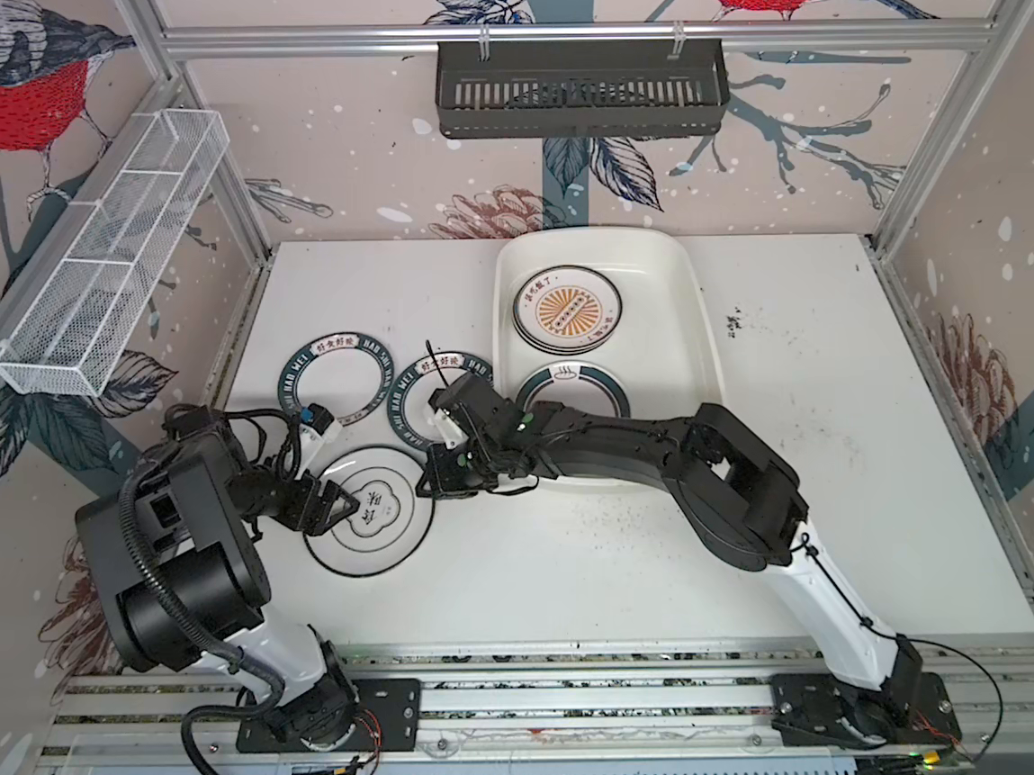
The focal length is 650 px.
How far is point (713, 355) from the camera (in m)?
0.964
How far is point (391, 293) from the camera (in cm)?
117.5
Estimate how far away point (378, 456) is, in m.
0.934
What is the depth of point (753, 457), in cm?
59.3
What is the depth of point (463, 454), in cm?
82.7
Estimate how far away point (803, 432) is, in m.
0.982
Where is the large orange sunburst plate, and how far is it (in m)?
(560, 310), 1.103 m
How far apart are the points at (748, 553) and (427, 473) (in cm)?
46.7
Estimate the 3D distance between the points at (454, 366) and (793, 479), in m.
0.583
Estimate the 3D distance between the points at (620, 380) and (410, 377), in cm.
33.1
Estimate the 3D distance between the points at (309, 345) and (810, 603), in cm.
80.9
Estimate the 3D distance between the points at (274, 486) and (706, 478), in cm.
51.7
